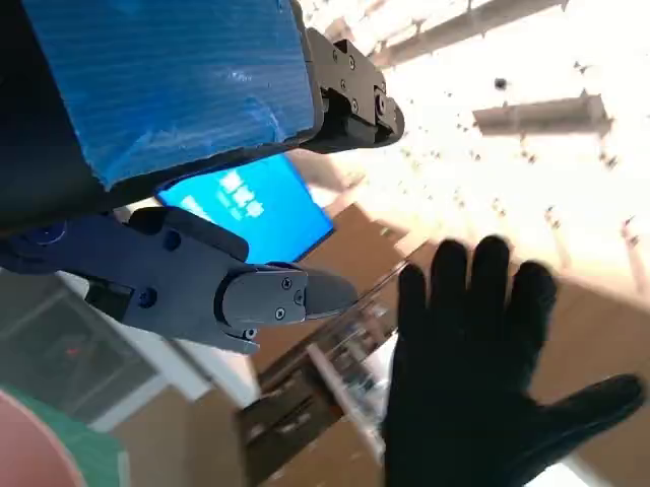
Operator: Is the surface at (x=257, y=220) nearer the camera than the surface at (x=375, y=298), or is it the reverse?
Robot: Closer: the surface at (x=257, y=220)
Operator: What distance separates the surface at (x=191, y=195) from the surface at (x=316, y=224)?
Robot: About 0.37 m, straight-line.
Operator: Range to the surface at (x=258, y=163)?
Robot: I'd say 1.10 m.
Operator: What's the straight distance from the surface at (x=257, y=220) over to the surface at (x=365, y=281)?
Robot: ~2.59 m
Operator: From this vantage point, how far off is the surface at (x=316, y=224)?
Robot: 1.21 m, roughly.
